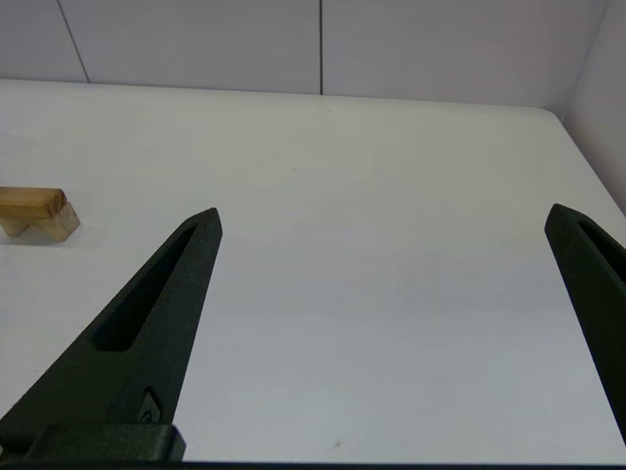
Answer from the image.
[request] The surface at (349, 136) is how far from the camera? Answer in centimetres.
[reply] 59.3cm
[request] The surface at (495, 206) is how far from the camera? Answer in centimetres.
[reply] 48.7cm
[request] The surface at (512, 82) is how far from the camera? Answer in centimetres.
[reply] 64.0cm
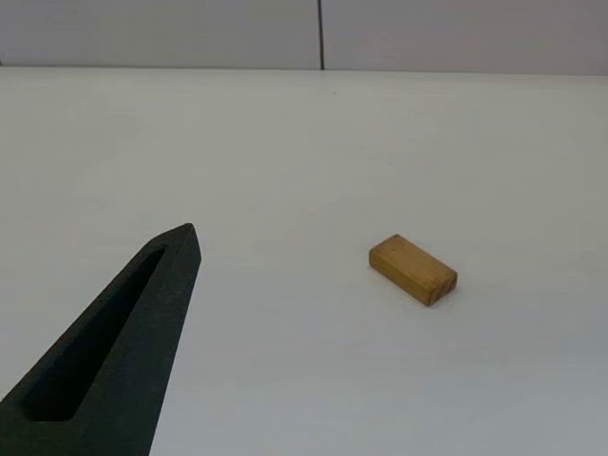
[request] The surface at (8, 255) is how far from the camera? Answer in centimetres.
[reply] 43.8cm
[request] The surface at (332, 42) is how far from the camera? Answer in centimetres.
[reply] 66.5cm
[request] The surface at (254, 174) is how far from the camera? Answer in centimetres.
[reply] 52.0cm
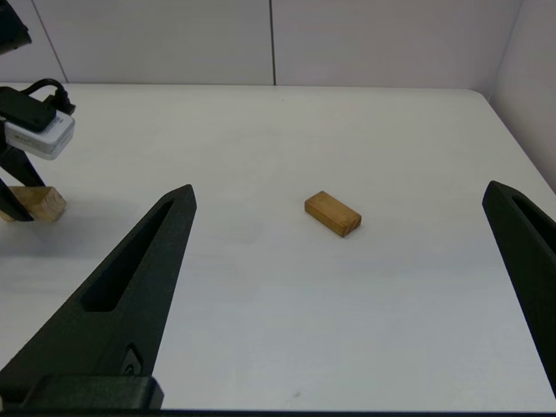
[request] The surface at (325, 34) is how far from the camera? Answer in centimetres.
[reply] 61.4cm
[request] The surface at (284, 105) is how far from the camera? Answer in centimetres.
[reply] 62.6cm
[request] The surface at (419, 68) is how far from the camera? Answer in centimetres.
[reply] 64.6cm
